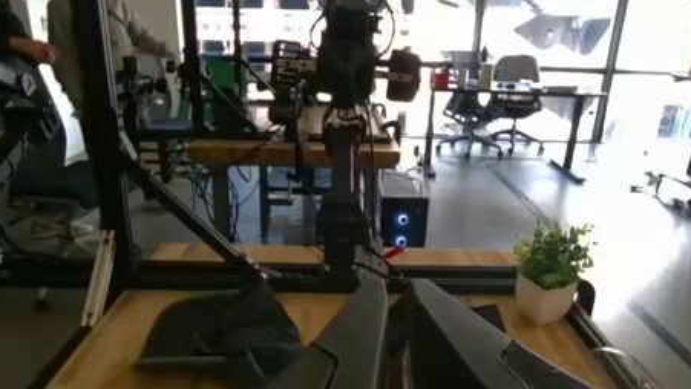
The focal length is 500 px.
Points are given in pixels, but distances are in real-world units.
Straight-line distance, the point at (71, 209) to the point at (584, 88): 4.16 m.
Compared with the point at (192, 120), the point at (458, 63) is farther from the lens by 2.40 m.
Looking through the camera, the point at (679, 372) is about 1.81 m away.
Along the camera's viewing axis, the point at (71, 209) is 2.08 m out.
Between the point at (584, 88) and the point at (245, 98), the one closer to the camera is the point at (245, 98).
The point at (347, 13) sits 0.59 m from the camera.
